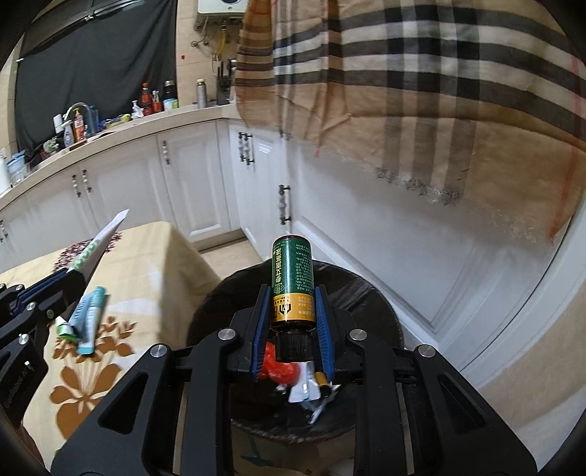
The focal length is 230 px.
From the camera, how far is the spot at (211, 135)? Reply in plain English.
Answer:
Looking through the camera, the spot at (211, 135) is about 951 millimeters away.
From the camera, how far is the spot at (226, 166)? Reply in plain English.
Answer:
Looking through the camera, the spot at (226, 166) is about 1069 millimeters away.
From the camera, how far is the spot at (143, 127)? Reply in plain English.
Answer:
Looking through the camera, the spot at (143, 127) is about 744 millimeters away.
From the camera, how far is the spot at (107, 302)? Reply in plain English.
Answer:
Looking through the camera, the spot at (107, 302) is about 186 millimeters away.
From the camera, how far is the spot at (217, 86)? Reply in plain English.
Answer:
Looking through the camera, the spot at (217, 86) is about 1137 millimeters away.
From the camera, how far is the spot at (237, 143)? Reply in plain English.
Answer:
Looking through the camera, the spot at (237, 143) is about 890 millimeters away.
